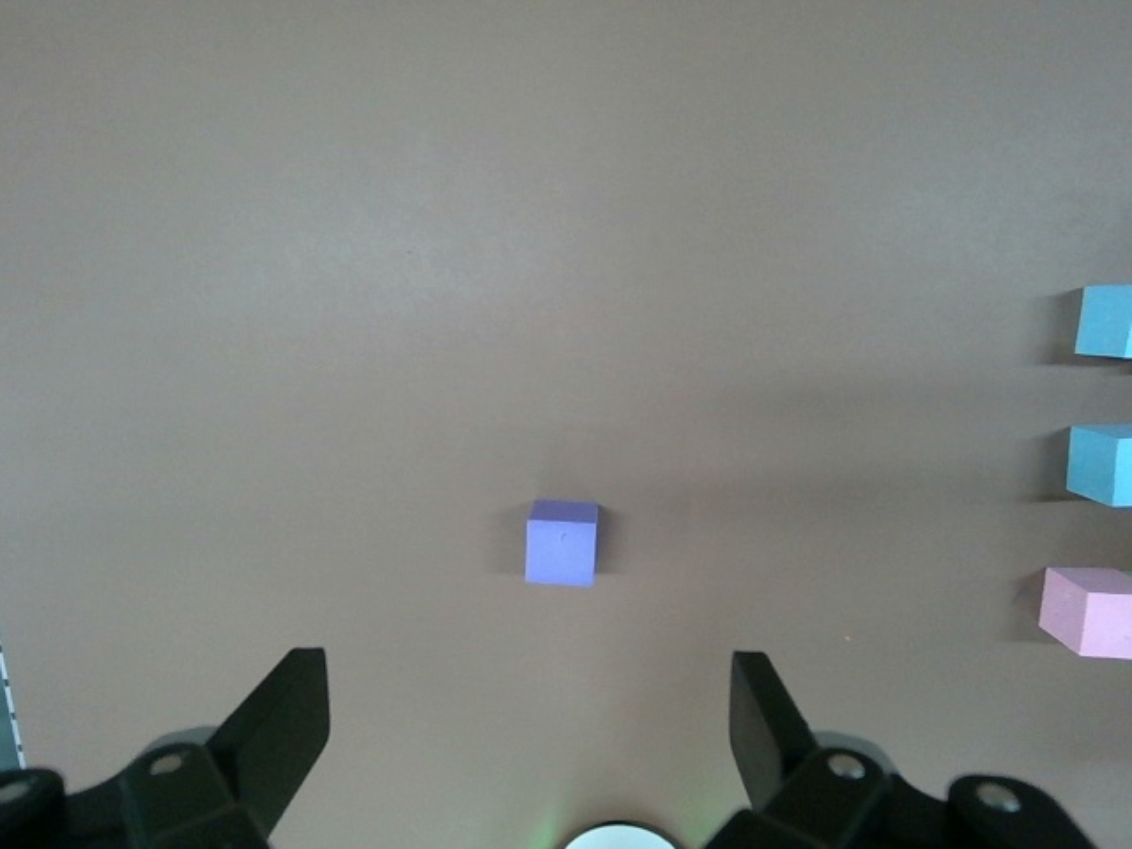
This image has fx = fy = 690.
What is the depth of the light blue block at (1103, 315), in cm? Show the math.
Actual size ≈ 5.9 cm
Endpoints: (1103, 285), (1103, 356)
Size in pixels = 356 - 285 = 71 px
Distance = focal length * actual size / size in pixels = 690 * 5.9 / 71 = 57.3 cm
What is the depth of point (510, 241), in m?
0.616
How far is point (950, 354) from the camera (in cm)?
60.9
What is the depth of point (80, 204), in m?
0.635
